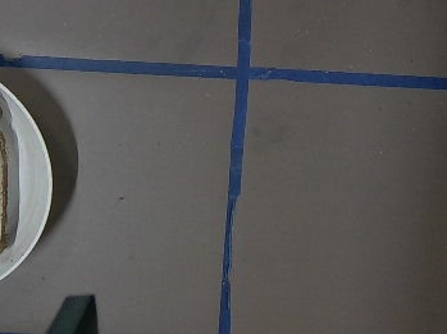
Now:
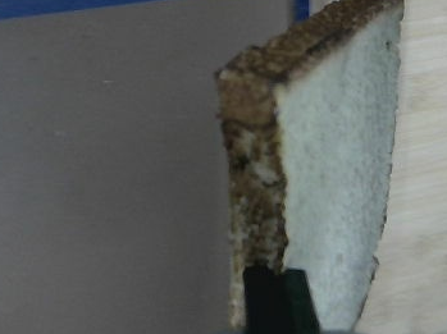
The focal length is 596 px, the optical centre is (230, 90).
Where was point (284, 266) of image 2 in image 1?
moved
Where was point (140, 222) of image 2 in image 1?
[412, 217]
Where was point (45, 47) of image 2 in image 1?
[389, 104]
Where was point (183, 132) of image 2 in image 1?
out of view
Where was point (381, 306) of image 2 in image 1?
out of view
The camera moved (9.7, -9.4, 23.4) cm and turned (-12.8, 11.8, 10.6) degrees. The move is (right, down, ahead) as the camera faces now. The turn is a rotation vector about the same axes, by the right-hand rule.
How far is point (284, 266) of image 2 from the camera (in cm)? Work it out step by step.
Match in image 1: it moved, so can't triangulate
Estimated depth ~ 15.4 cm
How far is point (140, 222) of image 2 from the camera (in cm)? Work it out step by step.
Match in image 1: (412, 217)
Lens distortion: small
Without the rotation = (412, 217) rotated by (12.8, -11.8, -10.6) degrees = (289, 57)
Parallax in y = 57 - 222 = -165 px
Pixels from centre = 57 - 90 = -33 px
Depth = (focal length * move down - pixels from centre * move ahead) / parallax = (596 * (-9.4) - (-33) * 23.4) / (-165) = (-5602.4 - (-772.2)) / (-165) = -4830.2 / (-165) = 29.3 cm
